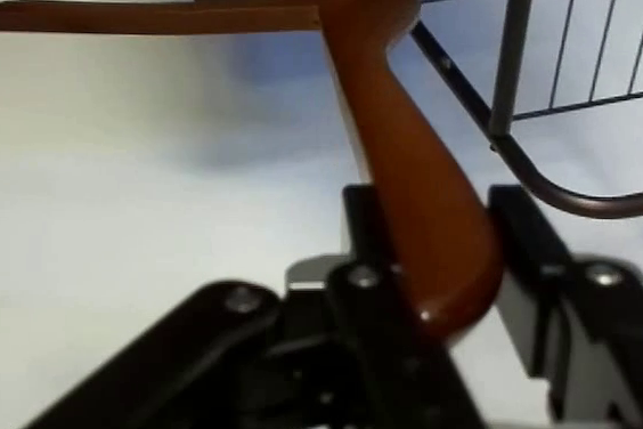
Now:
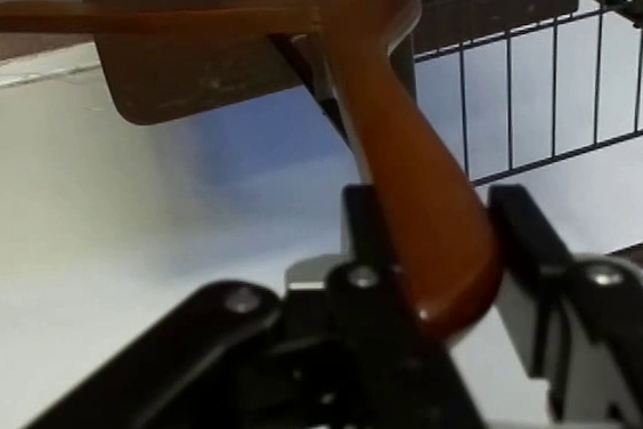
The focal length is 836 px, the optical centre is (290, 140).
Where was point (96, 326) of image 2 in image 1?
[137, 204]
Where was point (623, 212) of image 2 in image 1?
[637, 156]
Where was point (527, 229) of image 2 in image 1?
on the gripper
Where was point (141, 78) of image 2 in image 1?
out of view
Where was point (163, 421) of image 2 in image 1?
on the gripper
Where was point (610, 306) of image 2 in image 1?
on the gripper
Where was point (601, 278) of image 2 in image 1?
on the gripper
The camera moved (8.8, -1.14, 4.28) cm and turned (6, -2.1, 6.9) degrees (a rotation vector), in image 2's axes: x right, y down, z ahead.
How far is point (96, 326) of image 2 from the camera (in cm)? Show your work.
In image 1: (137, 204)
Lens distortion: small
Corrected for the turn = (137, 204) rotated by (-6, 2.1, -6.9) degrees = (181, 309)
Parallax in x = 181 − 96 = 85 px
Pixels from centre = 181 − 290 = -109 px
Depth = (focal length × move right − pixels from centre × move ahead) ÷ parallax = (836 × 8.8 − (-109) × 4.28) ÷ 85 = (7356.8 − (-466.52)) ÷ 85 = 7823.32 ÷ 85 = 92.0 cm
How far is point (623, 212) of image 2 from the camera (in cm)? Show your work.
In image 1: (637, 156)
Lens distortion: small
Corrected for the turn = (637, 156) rotated by (-6, 2.1, -6.9) degrees = (680, 200)
Parallax in x = 680 − 623 = 57 px
Pixels from centre = 680 − 290 = 390 px
Depth = (focal length × move right − pixels from centre × move ahead) ÷ parallax = (836 × 8.8 − 390 × 4.28) ÷ 57 = (7356.8 − 1669.2) ÷ 57 = 5687.6 ÷ 57 = 99.8 cm
